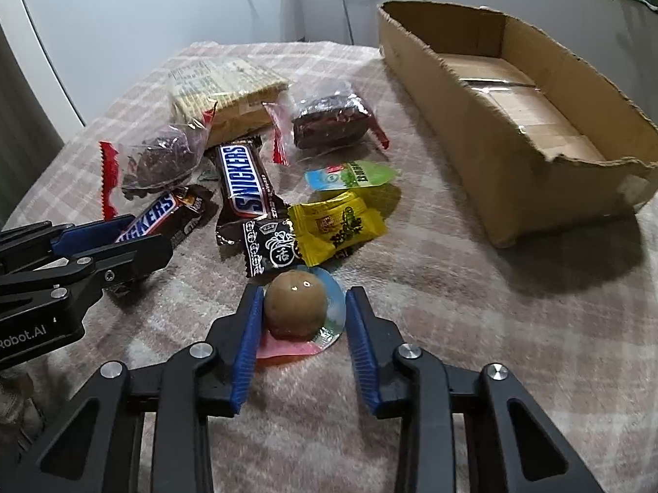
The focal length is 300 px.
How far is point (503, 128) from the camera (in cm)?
9.5
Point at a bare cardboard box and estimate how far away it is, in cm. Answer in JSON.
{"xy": [520, 188], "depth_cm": 9.7}
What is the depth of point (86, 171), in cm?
22.9
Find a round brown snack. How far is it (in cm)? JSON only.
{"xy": [295, 302], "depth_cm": 11.3}
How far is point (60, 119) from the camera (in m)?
0.275
